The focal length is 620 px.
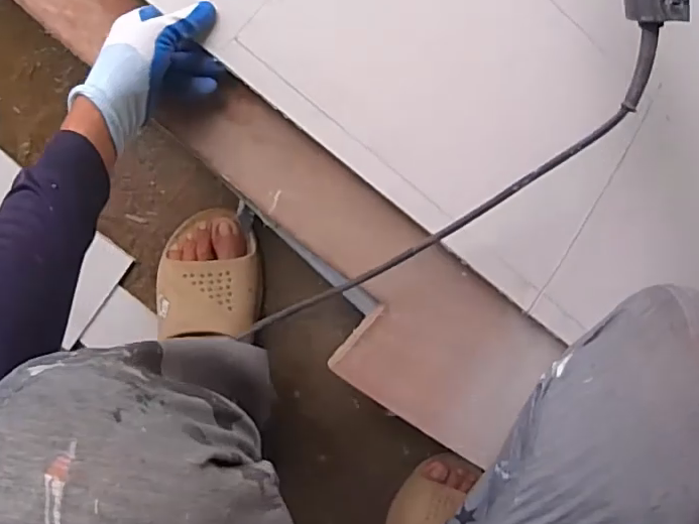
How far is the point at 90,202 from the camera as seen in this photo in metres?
0.418

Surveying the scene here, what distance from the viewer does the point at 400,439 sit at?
2.522ft

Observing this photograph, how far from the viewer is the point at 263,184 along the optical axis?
57.2 centimetres

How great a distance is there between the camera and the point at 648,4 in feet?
1.222

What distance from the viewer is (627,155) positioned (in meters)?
0.616

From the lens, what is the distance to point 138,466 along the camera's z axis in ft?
0.648

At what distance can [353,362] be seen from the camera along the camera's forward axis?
628 millimetres

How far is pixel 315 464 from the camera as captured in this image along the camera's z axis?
0.755m

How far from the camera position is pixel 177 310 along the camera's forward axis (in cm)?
64.9

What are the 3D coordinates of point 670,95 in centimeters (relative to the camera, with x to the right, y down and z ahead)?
(37.2, -17.3, 62.5)
